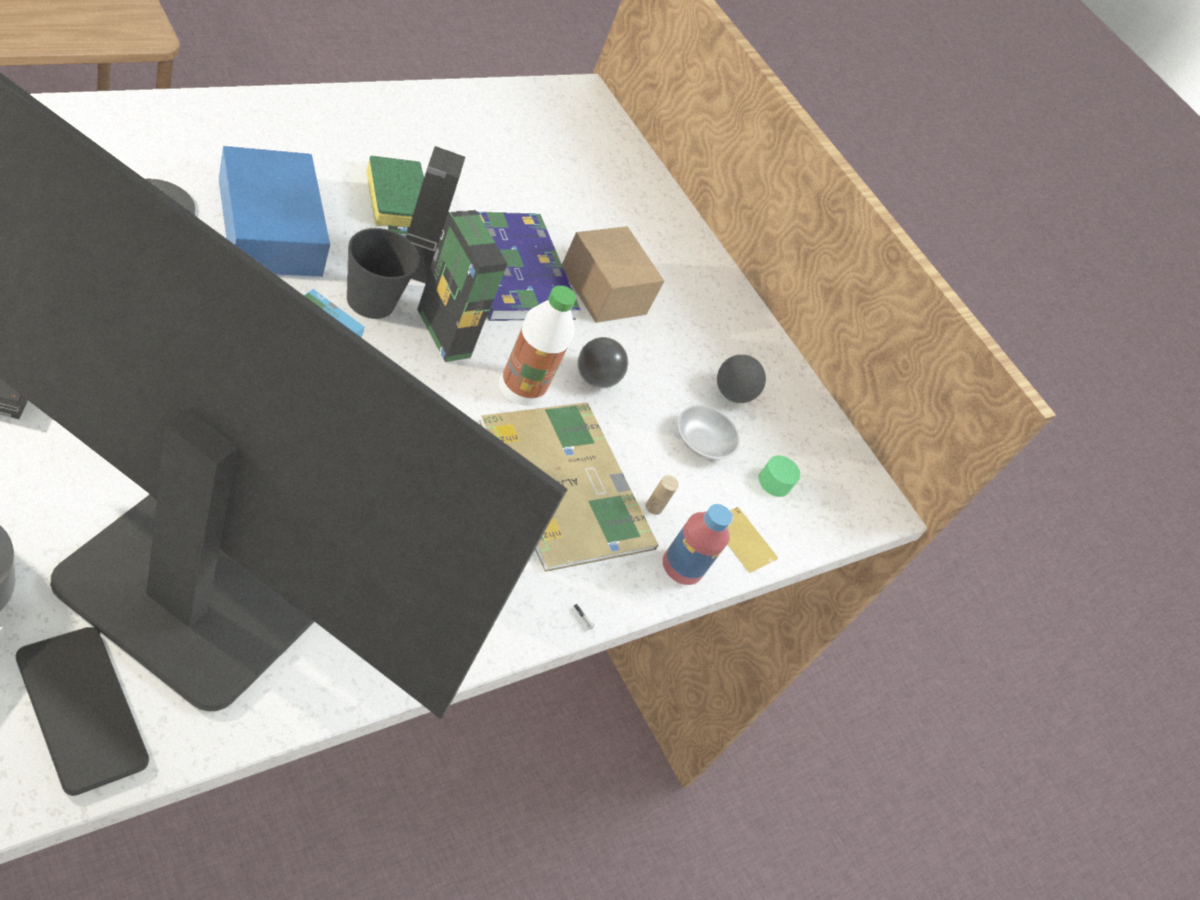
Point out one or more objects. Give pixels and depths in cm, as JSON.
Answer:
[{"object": "phone", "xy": [81, 710], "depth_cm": 108.4}, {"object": "box", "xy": [611, 274], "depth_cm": 161.0}]

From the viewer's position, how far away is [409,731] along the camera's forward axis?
2.138 metres

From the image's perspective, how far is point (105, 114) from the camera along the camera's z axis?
1.570 meters

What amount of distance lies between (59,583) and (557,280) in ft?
2.512

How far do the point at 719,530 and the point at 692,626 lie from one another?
80.1cm

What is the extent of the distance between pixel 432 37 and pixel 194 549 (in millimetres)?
2726

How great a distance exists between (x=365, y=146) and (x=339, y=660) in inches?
32.28

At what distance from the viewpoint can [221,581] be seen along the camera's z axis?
47.51 inches

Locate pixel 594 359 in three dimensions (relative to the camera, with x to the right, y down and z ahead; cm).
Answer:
(-0.7, -11.5, 152.3)

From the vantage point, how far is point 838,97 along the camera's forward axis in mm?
4065

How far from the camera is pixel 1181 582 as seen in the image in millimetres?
3118

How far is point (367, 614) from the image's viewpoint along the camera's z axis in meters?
1.034

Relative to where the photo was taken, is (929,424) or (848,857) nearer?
(929,424)

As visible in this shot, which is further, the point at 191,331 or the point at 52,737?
the point at 52,737

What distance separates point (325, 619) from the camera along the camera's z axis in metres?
1.076

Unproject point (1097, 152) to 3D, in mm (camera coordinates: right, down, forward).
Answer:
(1864, -1114, 4477)

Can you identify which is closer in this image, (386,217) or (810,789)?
(386,217)

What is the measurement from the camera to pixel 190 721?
3.674ft
